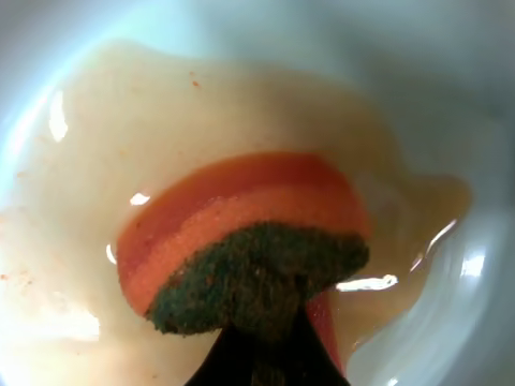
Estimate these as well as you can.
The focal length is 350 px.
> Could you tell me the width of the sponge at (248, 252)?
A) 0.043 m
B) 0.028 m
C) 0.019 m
A
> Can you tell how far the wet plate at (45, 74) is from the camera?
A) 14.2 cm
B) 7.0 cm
B
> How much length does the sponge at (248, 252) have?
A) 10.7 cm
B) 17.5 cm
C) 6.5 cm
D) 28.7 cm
C
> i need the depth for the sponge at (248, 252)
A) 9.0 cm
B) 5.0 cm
A
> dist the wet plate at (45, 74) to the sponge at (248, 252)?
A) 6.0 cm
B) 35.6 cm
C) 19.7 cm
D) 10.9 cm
A
